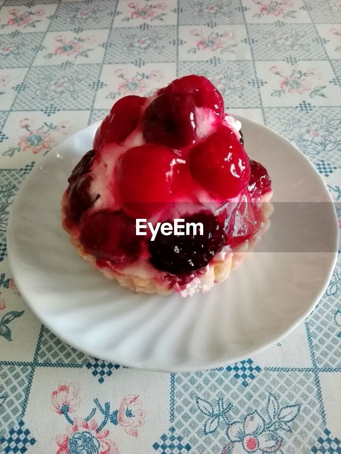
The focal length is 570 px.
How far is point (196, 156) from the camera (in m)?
0.225
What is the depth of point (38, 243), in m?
0.264
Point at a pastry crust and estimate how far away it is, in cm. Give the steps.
Position in the image: (201, 280)
Opposite edges: (92, 265), (252, 249)
Span in the image = √((252 − 92)² + (265 − 249)²) = 161 px
True span ≈ 7.0 cm
Depth = focal length × true span / span in the image = 570 × 7.0 / 161 = 24.8 cm
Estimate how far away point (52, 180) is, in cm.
28.6
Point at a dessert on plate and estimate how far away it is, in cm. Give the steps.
Position in the image: (167, 188)
Opposite edges: (133, 289), (209, 81)
Span in the image = √((209 − 133)² + (289 − 81)²) = 221 px
True span ≈ 9.0 cm
Depth = focal length × true span / span in the image = 570 × 9.0 / 221 = 23.2 cm
